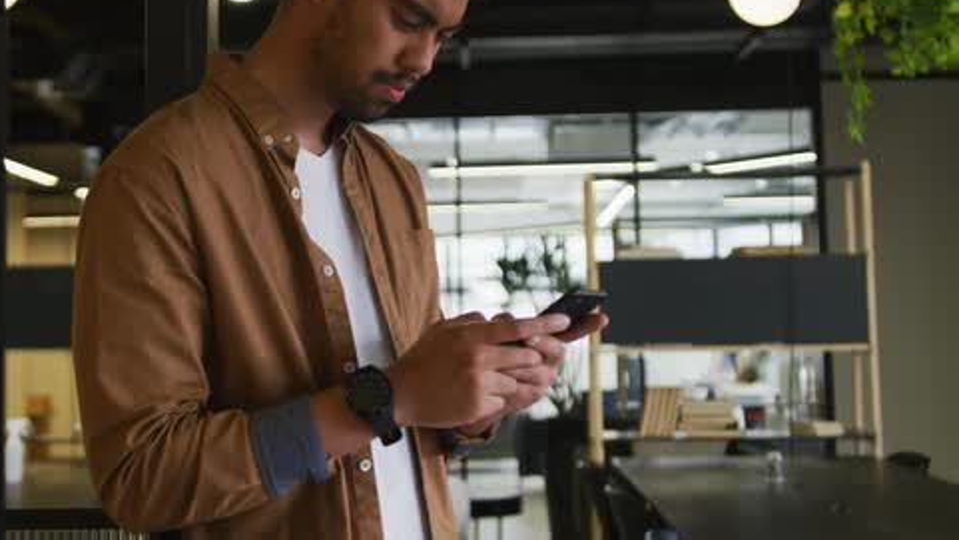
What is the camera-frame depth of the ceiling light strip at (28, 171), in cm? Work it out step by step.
Edge pixels: (4, 163), (59, 183)
Actual span parallel to the image plane ≈ 32.3 cm
Apparent span = √((59 − 4)² + (183 − 163)²) = 59 px
Focal length ≈ 1340 px
Depth = focal length × actual span ÷ apparent span = 1340 × 32.3 ÷ 59 = 733.6 cm
